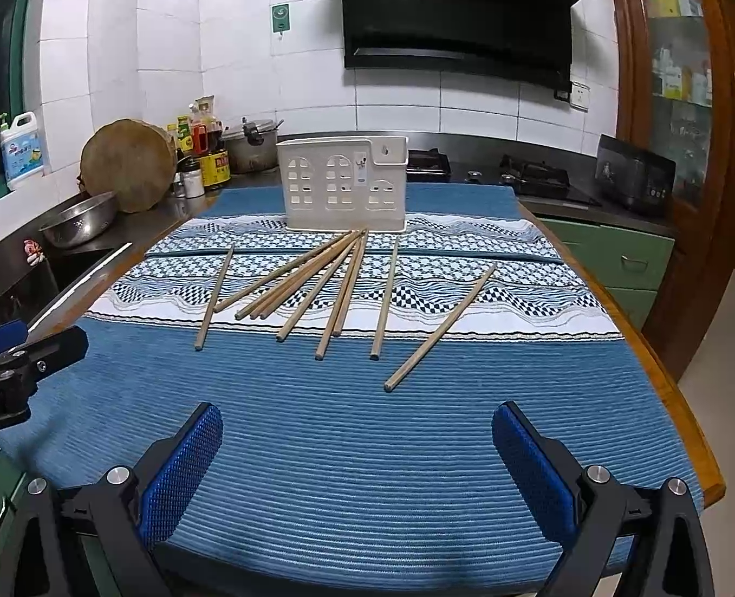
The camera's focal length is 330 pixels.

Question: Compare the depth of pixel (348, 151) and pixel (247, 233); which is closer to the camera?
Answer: pixel (348, 151)

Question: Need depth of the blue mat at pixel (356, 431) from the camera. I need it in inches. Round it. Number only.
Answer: 9

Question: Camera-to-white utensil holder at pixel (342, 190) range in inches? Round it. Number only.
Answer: 19

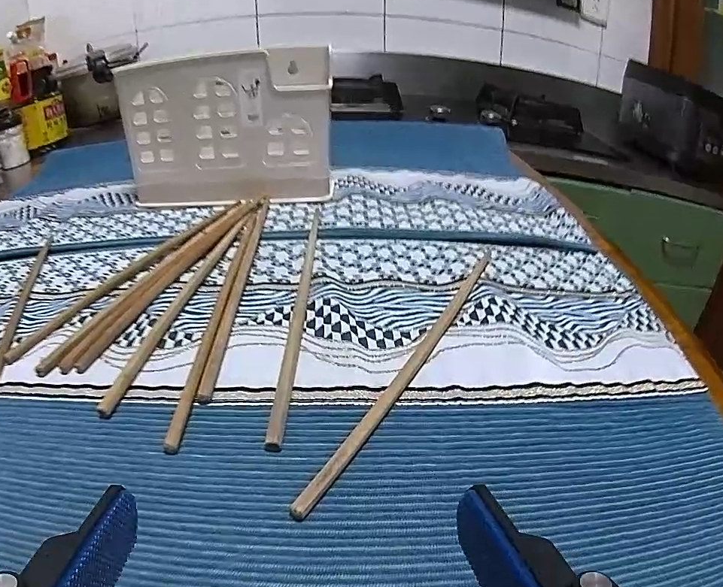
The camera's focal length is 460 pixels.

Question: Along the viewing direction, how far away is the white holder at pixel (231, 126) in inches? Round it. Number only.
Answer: 15

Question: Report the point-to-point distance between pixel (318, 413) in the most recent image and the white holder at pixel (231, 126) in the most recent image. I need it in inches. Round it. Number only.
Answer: 11

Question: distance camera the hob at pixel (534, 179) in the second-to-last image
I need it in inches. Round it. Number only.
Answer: 38

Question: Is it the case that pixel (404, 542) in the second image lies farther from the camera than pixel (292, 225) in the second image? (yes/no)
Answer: no

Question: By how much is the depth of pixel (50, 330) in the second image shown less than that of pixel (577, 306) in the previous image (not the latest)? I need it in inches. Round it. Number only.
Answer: 3

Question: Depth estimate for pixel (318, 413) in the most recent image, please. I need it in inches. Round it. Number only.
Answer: 8

